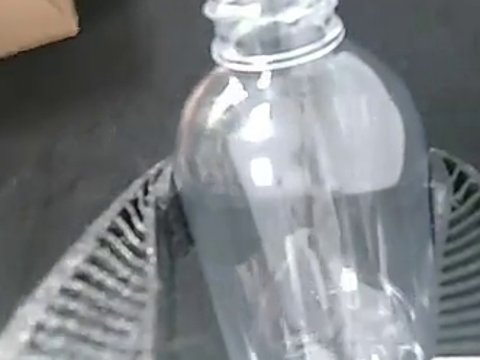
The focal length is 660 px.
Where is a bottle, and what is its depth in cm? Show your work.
Location: (300, 158)
Endpoints: (183, 205), (426, 189)
Apparent size = √((426 - 183)² + (205 - 189)²) = 244 px
Real size ≈ 4.4 cm
Depth = focal length · real size / apparent size = 660 · 4.4 / 244 = 11.9 cm
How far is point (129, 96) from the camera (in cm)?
23.9
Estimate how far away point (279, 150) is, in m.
0.11
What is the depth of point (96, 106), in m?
0.24
